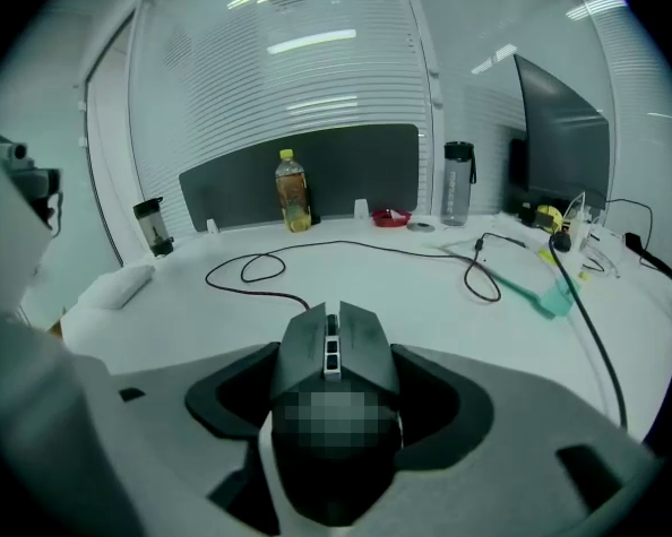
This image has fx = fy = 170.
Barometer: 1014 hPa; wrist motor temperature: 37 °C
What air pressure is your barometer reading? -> My barometer is reading 1014 hPa.
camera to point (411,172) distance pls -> 397 mm
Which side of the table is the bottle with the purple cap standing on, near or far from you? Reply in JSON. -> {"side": "far", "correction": "The bottle's cap is yellow, not purple."}
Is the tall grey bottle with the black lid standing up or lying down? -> Standing upright.
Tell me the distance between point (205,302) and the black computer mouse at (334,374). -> 231 mm
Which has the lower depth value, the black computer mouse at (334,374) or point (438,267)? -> the black computer mouse at (334,374)
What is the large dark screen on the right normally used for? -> It is a monitor, normally used for displaying images from a computer.
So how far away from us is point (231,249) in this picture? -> 383 mm
